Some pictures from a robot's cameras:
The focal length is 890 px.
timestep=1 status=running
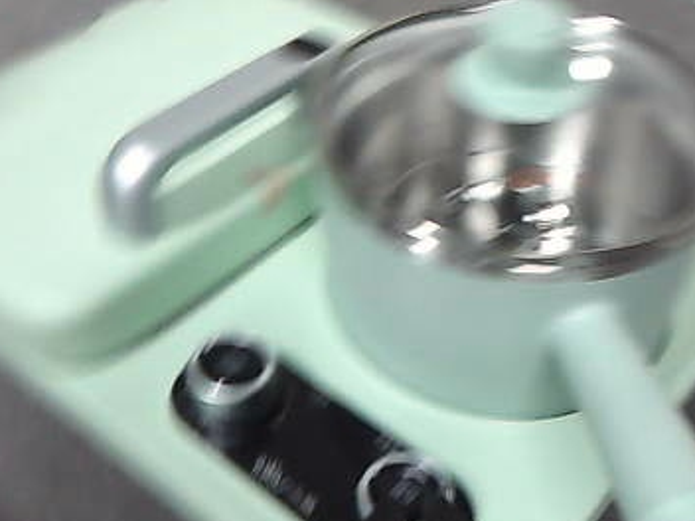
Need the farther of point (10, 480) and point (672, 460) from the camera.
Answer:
Point (10, 480)
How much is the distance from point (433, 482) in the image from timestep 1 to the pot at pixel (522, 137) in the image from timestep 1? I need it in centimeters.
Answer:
14.5 centimeters
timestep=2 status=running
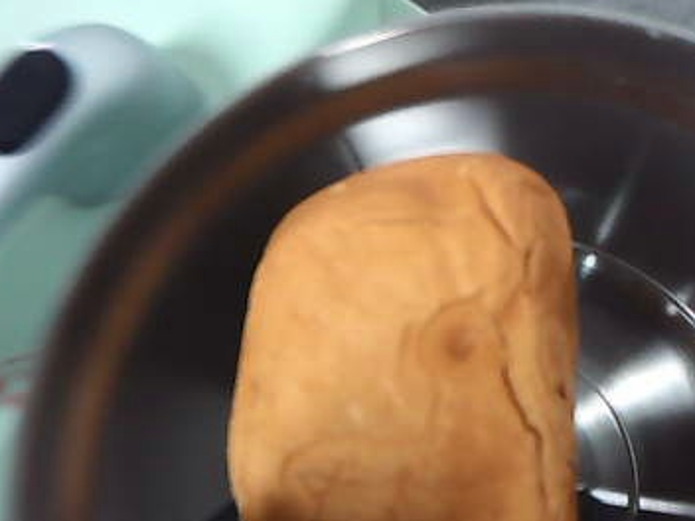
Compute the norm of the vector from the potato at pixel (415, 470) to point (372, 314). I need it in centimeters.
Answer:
2.0 centimeters
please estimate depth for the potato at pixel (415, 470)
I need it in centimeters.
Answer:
9.7 centimeters
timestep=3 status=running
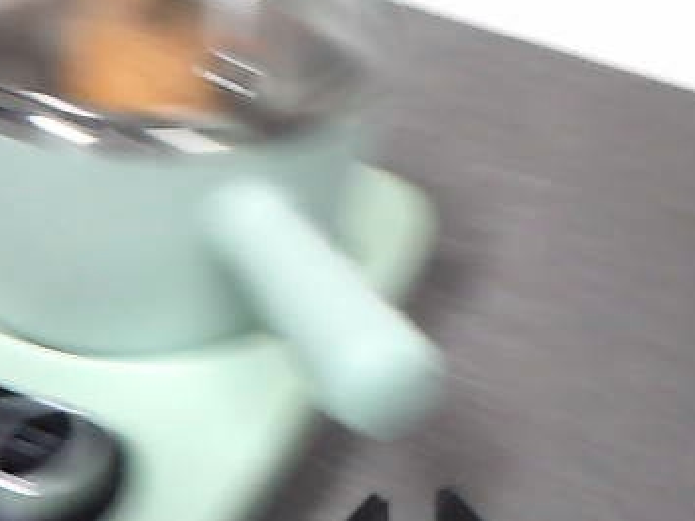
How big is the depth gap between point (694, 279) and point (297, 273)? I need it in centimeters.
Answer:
22.9 centimeters
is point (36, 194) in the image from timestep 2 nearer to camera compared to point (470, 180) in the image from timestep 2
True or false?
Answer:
False
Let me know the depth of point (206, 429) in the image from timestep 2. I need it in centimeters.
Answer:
16.7 centimeters
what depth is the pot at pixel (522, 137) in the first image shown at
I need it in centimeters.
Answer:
36.1 centimeters
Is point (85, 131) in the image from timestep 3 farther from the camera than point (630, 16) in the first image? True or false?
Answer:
False
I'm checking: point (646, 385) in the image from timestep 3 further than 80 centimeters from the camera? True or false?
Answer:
False
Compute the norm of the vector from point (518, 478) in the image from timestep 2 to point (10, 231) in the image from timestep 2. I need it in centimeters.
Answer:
11.7 centimeters
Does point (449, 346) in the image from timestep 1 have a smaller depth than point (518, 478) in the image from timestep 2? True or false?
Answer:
False
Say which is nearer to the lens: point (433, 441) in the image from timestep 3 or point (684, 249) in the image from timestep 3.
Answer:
Point (433, 441) in the image from timestep 3
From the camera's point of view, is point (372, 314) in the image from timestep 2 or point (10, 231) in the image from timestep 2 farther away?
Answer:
Point (10, 231) in the image from timestep 2
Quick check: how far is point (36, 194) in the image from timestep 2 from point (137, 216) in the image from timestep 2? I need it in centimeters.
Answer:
3.2 centimeters
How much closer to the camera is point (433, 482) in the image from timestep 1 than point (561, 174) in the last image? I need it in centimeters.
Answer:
24.3 centimeters
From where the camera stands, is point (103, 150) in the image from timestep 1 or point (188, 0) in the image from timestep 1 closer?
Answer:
Point (103, 150) in the image from timestep 1
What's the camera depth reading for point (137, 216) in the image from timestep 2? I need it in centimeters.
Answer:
15.2 centimeters
